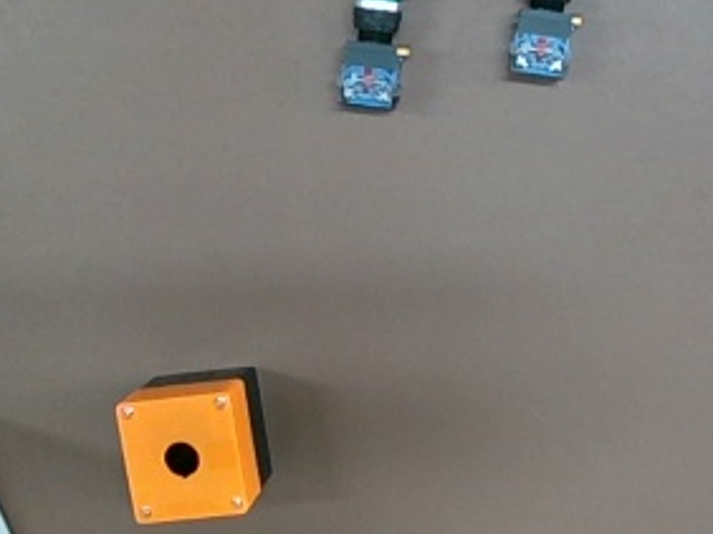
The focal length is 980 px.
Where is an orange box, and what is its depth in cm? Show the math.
Pixel: (195, 441)
Edge pixels: (183, 376), (206, 518)
Size in pixels = sqrt((206 - 183)^2 + (518 - 376)^2) = 144 px
Actual size ≈ 9.0 cm
Distance = focal length * actual size / size in pixels = 980 * 9.0 / 144 = 61.2 cm
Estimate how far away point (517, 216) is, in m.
0.635
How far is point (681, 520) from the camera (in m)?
0.660
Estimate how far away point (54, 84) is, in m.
0.635
